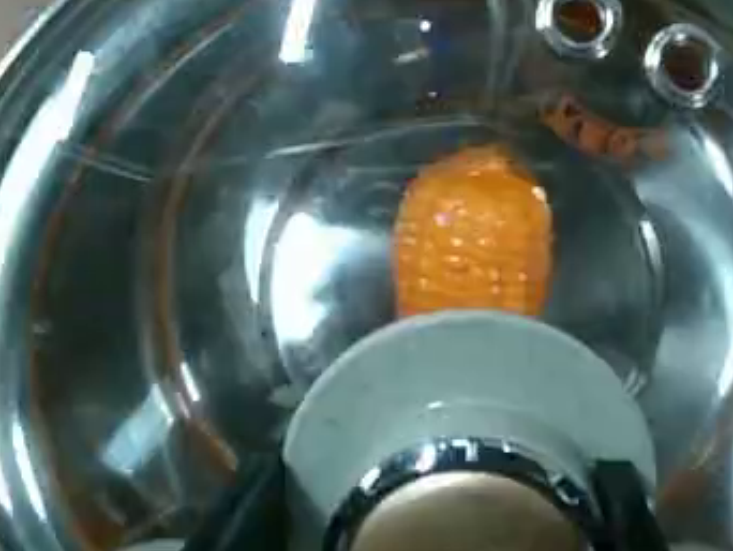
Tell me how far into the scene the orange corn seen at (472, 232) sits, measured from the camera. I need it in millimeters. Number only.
205
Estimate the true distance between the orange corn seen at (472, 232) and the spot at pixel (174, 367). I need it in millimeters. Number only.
84
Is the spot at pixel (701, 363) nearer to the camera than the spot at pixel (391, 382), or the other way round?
spot at pixel (391, 382)
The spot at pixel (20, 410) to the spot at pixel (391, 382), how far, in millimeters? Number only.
100
